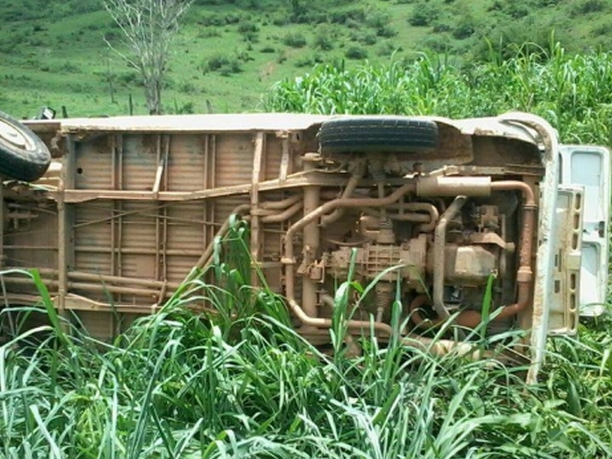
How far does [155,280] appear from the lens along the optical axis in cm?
489

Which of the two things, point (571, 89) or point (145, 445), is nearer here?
point (145, 445)

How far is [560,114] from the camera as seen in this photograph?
30.8ft

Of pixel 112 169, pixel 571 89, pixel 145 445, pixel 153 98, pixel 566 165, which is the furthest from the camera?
pixel 153 98

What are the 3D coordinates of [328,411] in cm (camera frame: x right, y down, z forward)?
(9, 77, 359)

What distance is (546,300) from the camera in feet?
13.9

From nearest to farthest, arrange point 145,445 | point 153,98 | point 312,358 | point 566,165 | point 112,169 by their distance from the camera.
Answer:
point 145,445 → point 312,358 → point 112,169 → point 566,165 → point 153,98

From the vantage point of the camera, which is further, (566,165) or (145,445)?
(566,165)

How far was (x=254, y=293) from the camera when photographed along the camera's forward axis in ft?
14.4

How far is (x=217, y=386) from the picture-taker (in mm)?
3675

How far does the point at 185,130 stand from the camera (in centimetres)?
483

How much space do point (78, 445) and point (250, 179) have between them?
1.97 m

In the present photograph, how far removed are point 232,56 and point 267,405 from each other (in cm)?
1641

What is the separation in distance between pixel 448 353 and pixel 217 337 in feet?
3.47

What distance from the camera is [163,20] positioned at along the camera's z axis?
16677 mm

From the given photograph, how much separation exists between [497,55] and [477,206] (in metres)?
7.31

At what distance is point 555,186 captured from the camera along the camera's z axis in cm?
428

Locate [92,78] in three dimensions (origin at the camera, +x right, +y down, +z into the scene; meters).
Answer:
(-4.34, -3.06, 16.95)

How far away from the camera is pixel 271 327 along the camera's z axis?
4227 millimetres

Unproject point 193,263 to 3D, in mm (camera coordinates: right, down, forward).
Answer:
(-654, 196, 4870)

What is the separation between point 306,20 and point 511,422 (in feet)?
66.9

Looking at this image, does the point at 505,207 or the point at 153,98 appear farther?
the point at 153,98

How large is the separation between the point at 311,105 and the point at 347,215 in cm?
598
